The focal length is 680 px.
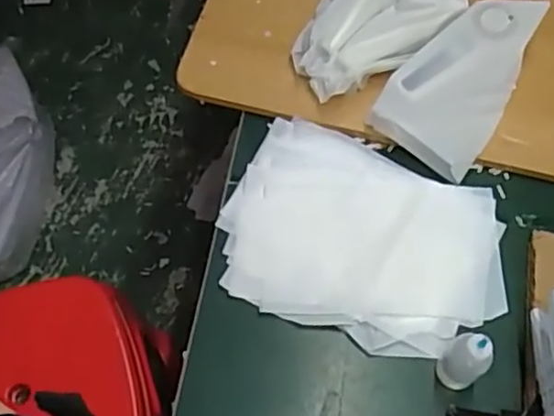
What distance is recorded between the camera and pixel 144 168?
1.494 metres

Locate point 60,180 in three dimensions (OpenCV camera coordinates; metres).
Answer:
(-0.467, -0.061, 1.468)

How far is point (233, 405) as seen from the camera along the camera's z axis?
59.2cm

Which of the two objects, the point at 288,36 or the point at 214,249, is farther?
the point at 288,36

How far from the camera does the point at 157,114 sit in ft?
5.102

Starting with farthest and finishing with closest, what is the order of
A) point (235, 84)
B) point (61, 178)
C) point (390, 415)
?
point (61, 178) > point (235, 84) > point (390, 415)

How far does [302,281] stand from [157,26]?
1223 mm

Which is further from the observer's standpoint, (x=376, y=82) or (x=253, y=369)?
(x=376, y=82)

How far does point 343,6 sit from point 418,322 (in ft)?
1.132

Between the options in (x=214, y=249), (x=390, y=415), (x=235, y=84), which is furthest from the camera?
(x=235, y=84)

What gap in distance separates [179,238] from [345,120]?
78.2 cm

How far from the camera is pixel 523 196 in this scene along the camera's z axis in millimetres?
694

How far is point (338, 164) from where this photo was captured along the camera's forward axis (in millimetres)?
697

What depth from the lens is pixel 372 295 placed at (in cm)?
63.2

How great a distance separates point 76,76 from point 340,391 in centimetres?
123.5

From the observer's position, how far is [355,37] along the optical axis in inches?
27.97

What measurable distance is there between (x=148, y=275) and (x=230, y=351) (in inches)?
31.61

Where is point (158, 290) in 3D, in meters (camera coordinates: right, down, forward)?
(-0.238, 0.165, 1.372)

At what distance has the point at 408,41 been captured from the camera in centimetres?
71.2

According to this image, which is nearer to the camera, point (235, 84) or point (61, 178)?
point (235, 84)

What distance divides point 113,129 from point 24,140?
0.235 meters

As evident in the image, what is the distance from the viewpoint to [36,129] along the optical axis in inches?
54.62

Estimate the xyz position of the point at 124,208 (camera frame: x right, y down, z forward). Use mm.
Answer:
(-324, 1, 1449)
